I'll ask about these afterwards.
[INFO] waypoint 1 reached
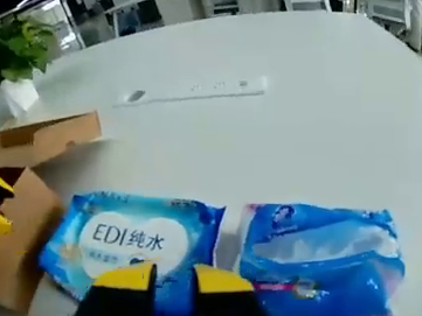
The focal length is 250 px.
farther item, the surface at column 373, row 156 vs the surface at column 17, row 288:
surface at column 373, row 156
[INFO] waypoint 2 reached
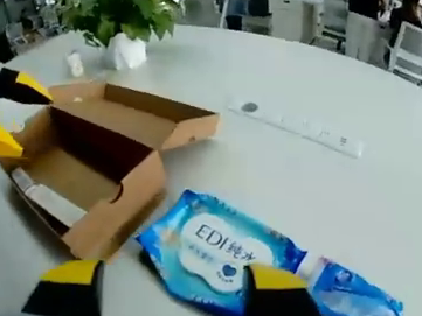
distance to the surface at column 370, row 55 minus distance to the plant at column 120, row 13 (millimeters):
1555
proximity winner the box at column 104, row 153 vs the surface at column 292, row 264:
surface at column 292, row 264
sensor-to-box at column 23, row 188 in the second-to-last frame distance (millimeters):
201
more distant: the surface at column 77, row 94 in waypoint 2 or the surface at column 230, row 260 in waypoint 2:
surface at column 77, row 94 in waypoint 2
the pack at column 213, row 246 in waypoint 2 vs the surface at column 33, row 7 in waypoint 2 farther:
surface at column 33, row 7 in waypoint 2
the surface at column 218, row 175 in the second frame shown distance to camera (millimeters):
381
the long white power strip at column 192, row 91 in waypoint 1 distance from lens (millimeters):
437
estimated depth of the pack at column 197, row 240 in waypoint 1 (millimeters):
192
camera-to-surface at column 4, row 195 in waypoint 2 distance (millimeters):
337
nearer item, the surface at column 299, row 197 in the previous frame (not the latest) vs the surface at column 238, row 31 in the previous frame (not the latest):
surface at column 299, row 197 in the previous frame (not the latest)
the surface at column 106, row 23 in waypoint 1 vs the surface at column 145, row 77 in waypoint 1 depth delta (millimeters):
4124
